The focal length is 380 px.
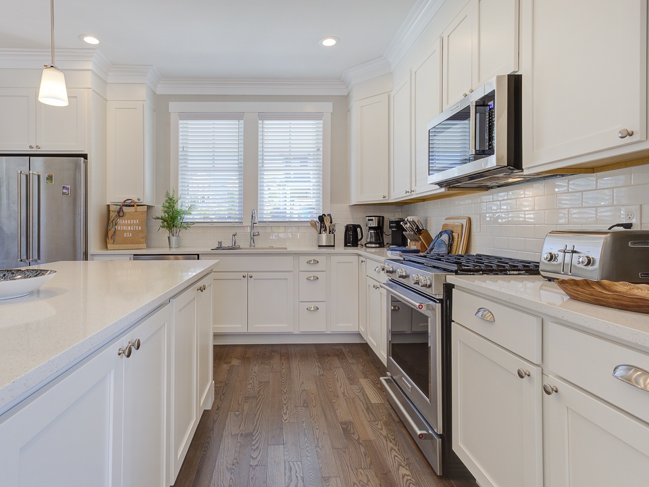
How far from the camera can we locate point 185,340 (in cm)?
162

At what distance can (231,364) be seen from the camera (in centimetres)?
307

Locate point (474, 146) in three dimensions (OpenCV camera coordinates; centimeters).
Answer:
(71, -46, 181)

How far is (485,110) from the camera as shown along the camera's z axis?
180cm

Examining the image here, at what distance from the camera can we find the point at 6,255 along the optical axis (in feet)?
10.5

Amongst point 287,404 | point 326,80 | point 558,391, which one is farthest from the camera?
point 326,80

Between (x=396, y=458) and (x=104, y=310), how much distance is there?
59.5 inches

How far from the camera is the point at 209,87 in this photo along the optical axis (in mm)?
3998

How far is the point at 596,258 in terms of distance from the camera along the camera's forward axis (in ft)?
4.01

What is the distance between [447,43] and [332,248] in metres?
2.13

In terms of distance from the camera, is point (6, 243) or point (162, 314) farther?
point (6, 243)

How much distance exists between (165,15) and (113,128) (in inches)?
54.7

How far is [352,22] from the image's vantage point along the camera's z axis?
2898mm

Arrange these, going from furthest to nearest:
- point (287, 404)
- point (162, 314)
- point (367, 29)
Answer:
1. point (367, 29)
2. point (287, 404)
3. point (162, 314)

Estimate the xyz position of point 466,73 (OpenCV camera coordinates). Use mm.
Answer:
(779, -936, 2097)

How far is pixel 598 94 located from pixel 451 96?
3.60 feet

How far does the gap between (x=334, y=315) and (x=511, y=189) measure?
1.99 metres

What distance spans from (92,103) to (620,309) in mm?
3993

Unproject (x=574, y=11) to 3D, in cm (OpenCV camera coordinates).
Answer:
(88, -81, 135)

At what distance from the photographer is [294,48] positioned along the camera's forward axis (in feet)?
10.8

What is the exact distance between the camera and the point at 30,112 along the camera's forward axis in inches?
131

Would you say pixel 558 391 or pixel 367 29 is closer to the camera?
pixel 558 391

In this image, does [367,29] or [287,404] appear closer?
[287,404]
